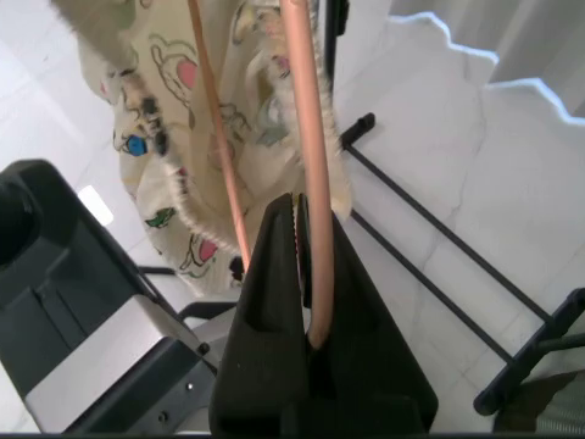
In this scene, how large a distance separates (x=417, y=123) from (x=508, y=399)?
77.3 cm

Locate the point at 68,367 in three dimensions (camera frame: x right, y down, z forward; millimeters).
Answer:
(-203, 134, 337)

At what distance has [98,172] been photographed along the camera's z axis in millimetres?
1173

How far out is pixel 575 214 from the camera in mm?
1098

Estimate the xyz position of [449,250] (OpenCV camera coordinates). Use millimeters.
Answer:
(408, 82, 1062)

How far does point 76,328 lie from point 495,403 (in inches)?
36.15

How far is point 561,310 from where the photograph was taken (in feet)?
3.200

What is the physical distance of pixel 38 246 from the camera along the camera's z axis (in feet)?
1.217

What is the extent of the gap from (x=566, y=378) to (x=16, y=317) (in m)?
0.933

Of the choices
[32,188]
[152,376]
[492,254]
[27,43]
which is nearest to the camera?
[152,376]

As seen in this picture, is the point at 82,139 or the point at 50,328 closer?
the point at 50,328

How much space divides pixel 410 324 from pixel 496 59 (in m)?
0.880

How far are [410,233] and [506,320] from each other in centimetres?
30.7

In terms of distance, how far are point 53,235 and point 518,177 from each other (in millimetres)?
1173

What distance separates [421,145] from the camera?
1195mm

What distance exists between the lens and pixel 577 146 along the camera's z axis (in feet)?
3.851

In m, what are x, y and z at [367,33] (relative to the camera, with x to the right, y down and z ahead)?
(0.256, -0.643, 1.373)

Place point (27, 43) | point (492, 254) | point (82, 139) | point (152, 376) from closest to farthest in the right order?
point (152, 376), point (492, 254), point (82, 139), point (27, 43)

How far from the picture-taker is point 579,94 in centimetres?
114.7

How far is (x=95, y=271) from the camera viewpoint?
0.368m

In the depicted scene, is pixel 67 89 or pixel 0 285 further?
pixel 67 89

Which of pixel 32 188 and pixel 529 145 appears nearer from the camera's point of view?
pixel 32 188

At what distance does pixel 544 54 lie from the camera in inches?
45.59
